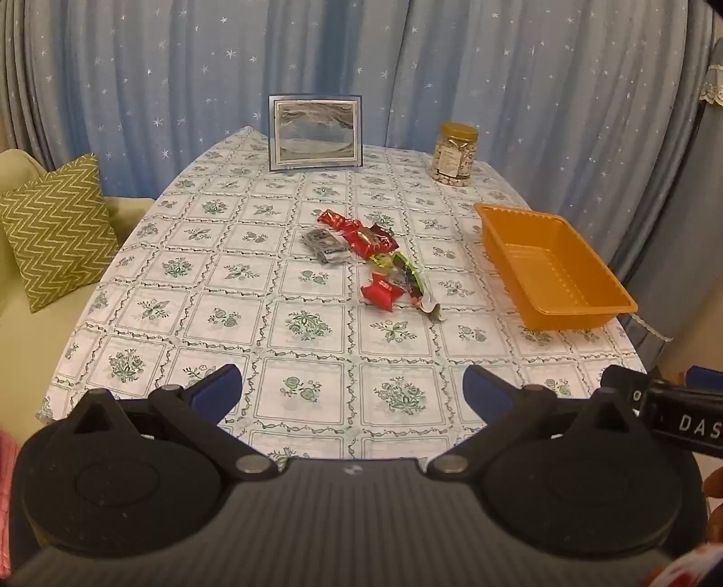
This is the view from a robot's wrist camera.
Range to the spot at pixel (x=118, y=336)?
33.4 cm

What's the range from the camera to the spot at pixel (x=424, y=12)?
68.2 cm

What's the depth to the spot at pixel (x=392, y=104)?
87.0 cm

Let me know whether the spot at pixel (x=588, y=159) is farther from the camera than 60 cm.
Yes

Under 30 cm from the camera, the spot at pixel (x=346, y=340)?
No

